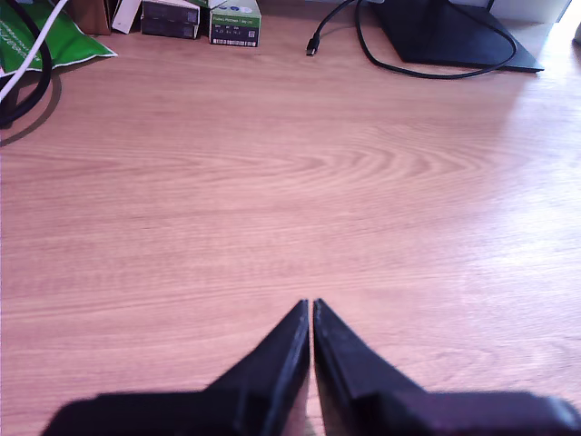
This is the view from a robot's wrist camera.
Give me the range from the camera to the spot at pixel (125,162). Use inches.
It's about 11 inches away.
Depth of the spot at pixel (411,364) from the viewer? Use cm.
Depth: 21 centimetres.
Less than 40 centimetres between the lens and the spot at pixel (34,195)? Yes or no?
yes
